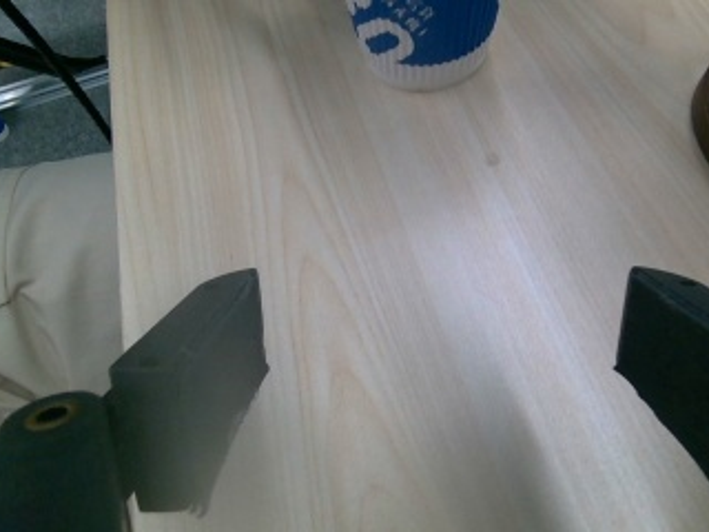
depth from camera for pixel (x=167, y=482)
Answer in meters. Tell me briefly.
Looking through the camera, pixel (x=167, y=482) is about 0.070 m away.

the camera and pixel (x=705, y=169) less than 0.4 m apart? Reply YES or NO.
YES.

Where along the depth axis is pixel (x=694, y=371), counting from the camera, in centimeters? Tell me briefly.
The z-distance from the camera to pixel (x=694, y=371) is 7.2 cm.

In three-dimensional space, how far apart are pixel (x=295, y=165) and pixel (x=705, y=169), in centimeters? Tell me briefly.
The segment joining pixel (x=295, y=165) and pixel (x=705, y=169) has a length of 15.9 cm.

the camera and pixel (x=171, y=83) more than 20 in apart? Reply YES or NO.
NO.

